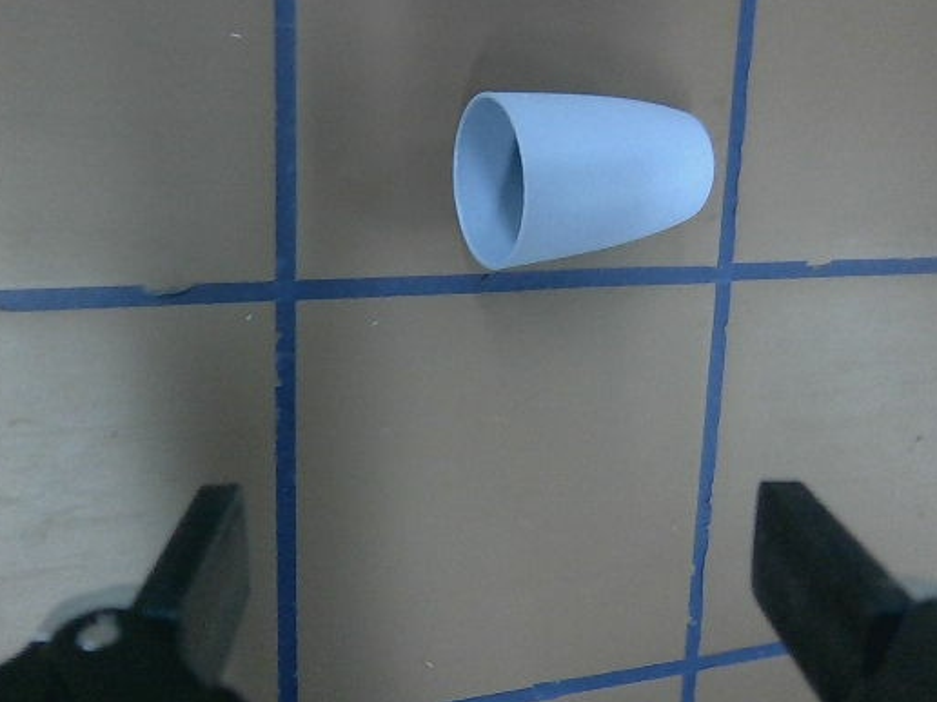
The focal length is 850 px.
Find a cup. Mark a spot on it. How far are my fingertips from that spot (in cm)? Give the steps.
Where the fingertips would meet: at (499, 499), depth ≈ 15.9 cm
Cup: at (562, 175), depth ≈ 35.5 cm
Forward = object depth - fingertip depth = 35.5 - 15.9 = 19.6 cm
Right of the fingertips ≈ 4.0 cm
Down from the fingertips ≈ -8.8 cm
Distance = sqrt(forward^2 + right^2 + down^2) = sqrt(19.6^2 + 4.0^2 + (-8.8)^2) = 21.9 cm
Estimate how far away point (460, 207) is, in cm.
41.4
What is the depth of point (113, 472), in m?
0.40
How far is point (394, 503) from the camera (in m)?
0.44
